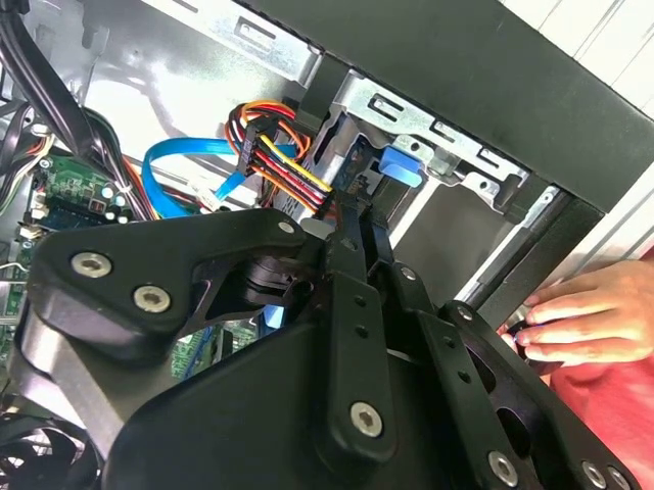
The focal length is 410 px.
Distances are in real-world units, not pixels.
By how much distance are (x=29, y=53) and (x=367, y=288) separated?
0.503 feet

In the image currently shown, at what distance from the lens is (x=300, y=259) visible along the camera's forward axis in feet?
0.36

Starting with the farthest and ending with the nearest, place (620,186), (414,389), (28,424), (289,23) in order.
1. (28,424)
2. (620,186)
3. (289,23)
4. (414,389)

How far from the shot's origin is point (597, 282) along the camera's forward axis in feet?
1.30

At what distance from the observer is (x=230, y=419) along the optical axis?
0.06 meters

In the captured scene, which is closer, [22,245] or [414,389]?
[414,389]

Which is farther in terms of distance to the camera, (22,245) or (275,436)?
(22,245)

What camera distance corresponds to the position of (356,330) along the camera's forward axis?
82mm

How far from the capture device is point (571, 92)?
13.5cm

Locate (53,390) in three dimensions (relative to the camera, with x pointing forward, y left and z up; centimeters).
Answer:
(7.3, 4.9, -2.7)

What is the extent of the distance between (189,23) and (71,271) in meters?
0.08

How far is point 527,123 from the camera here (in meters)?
0.14

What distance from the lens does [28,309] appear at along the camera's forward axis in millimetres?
68

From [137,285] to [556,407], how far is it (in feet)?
0.31

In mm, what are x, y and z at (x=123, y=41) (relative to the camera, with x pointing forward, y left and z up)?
(259, 130, 131)

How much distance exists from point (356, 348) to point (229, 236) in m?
0.04

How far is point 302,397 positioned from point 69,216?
287mm

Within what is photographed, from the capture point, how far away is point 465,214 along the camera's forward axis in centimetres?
22.9

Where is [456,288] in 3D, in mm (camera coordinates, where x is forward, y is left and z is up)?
(194, -63, -22)

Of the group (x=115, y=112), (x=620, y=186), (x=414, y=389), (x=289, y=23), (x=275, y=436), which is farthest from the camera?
(x=115, y=112)

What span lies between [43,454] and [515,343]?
44.2cm

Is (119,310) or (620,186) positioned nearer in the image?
(119,310)

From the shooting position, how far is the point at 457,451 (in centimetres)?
6.7
